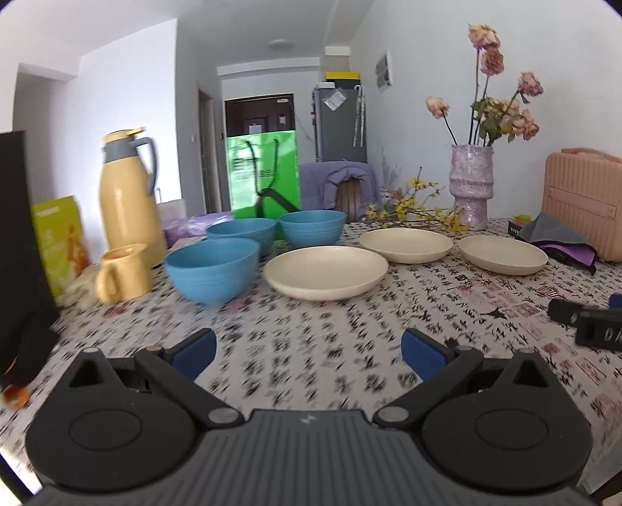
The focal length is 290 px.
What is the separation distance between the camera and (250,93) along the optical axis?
4.373 m

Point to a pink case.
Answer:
(583, 202)

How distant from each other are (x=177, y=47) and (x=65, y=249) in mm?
3015

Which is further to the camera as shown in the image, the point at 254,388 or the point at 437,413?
the point at 254,388

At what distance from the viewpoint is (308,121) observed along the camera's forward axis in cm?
458.4

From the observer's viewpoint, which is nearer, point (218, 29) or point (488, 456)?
point (488, 456)

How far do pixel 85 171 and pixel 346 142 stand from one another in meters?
3.078

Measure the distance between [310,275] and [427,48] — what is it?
1.731 m

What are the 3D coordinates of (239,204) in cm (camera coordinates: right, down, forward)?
(-17.5, -13.6, 70.4)

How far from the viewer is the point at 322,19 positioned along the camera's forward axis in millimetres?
2540

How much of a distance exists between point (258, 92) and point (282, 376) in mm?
5164

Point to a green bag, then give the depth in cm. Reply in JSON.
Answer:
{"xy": [264, 175], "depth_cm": 68.6}

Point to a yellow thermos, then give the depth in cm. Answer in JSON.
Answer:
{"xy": [130, 195], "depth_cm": 51.6}

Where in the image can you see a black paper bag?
(20, 253)

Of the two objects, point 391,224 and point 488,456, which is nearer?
point 488,456

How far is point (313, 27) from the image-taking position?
276.5 centimetres

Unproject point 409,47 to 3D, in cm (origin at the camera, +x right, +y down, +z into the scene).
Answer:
(70.6, -149.9, 156.6)

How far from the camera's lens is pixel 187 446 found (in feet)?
0.148

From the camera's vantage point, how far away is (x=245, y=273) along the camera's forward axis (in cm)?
39.7

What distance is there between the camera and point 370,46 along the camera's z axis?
7.681ft

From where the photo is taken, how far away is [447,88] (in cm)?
126.5
